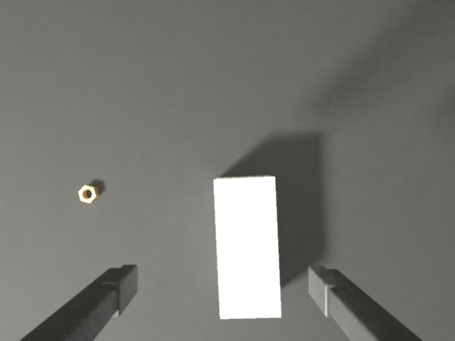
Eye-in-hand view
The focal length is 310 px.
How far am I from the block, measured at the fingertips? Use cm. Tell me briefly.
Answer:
The fingertips are 6.9 cm from the block.
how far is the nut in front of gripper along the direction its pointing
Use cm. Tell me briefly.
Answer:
About 11.1 cm along the axis.
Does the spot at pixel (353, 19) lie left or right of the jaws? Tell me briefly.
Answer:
Looks like right.
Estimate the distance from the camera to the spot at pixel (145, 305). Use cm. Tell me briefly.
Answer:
Somewhere near 26.2 cm.
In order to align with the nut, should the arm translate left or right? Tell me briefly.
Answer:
Left for the nut.
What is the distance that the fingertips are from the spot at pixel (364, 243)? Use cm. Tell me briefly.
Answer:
That's about 15.5 cm.
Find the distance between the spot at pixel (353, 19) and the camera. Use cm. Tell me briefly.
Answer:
Maybe 25.3 cm.
